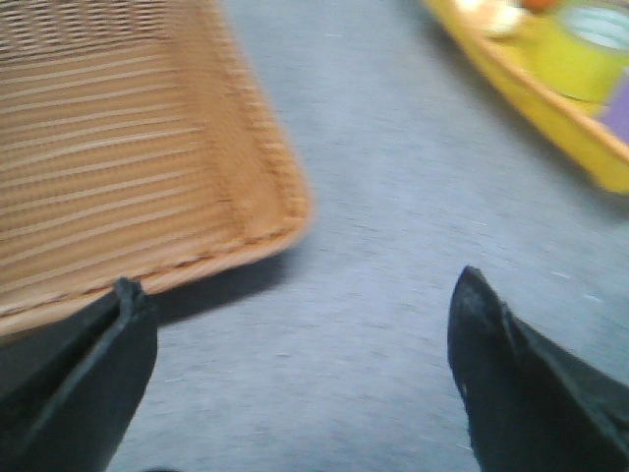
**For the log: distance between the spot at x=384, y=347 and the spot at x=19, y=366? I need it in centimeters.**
24.8

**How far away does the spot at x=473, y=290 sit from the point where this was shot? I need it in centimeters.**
9.7

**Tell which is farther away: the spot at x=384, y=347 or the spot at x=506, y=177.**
spot at x=506, y=177

